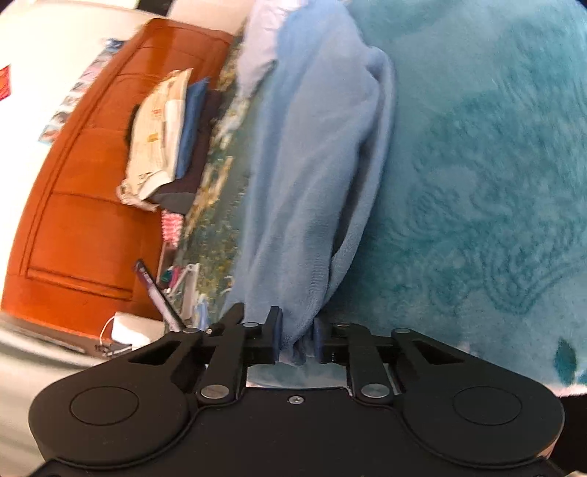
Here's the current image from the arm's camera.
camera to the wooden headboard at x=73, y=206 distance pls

660 millimetres

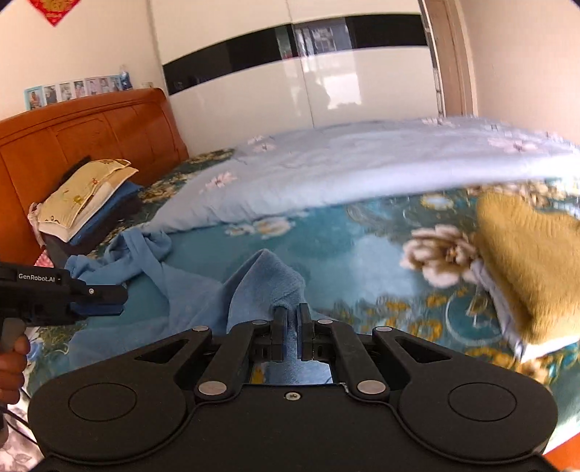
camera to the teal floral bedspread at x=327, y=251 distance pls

450 millimetres

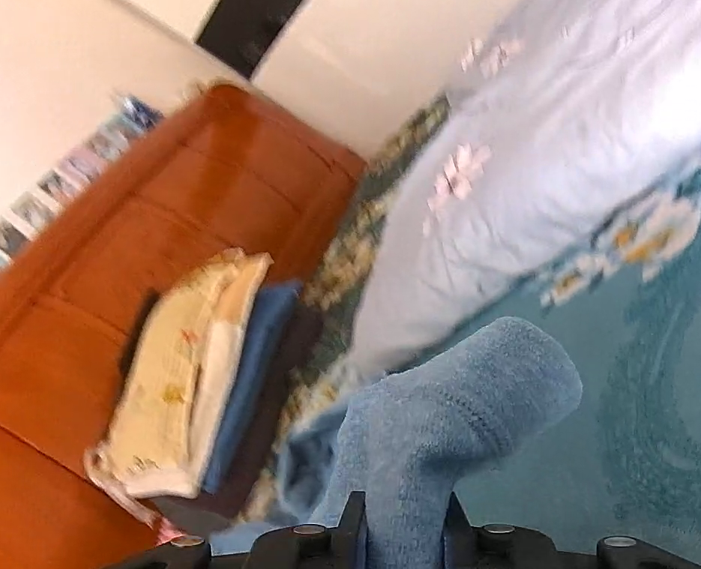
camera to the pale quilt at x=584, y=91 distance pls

470 millimetres

